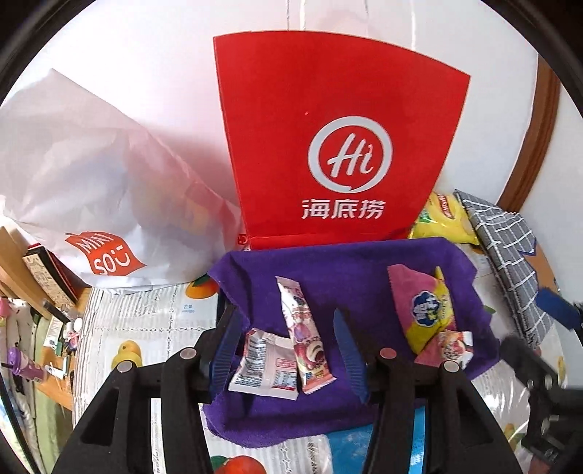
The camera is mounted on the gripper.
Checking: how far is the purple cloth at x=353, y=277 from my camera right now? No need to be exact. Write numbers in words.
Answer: Twenty-eight centimetres
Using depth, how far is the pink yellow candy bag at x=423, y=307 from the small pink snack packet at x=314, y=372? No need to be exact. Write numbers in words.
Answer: Thirteen centimetres
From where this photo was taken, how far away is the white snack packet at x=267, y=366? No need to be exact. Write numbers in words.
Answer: Nineteen centimetres
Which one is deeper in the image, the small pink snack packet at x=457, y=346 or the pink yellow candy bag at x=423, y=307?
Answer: The pink yellow candy bag
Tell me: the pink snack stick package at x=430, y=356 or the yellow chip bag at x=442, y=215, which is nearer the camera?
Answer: The pink snack stick package
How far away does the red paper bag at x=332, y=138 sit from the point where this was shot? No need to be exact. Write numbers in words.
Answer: Seventeen centimetres
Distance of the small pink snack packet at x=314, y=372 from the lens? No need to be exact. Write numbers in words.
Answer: Nineteen centimetres
